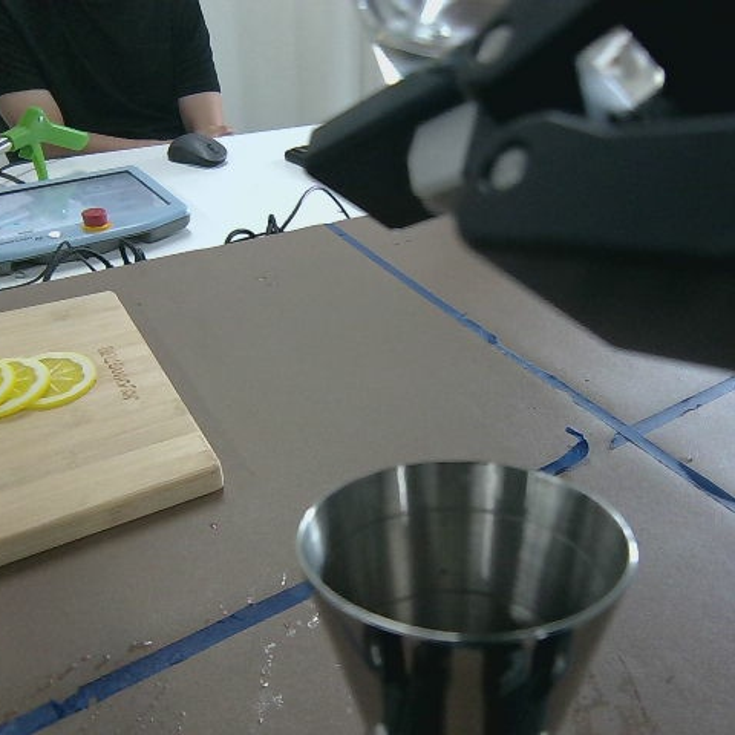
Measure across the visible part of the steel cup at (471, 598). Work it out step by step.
Physical size ≈ 4.5 cm
Edges: (319, 598), (619, 598)
Size in pixels = 619 − 319 = 300 px
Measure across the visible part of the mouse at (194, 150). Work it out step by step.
Physical size ≈ 9.4 cm
Edges: (169, 150), (225, 150)
Size in pixels = 225 − 169 = 56 px
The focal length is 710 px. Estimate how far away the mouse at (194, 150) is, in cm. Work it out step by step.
Depth = focal length × physical size / size in pixels = 710 × 9.4 / 56 = 119.2 cm
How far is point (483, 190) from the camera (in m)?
0.080
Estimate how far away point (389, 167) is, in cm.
11.3
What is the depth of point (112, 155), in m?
1.224
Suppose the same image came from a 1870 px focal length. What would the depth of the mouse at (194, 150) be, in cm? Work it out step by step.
Depth = focal length × physical size / size in pixels = 1870 × 9.4 / 56 = 313.9 cm
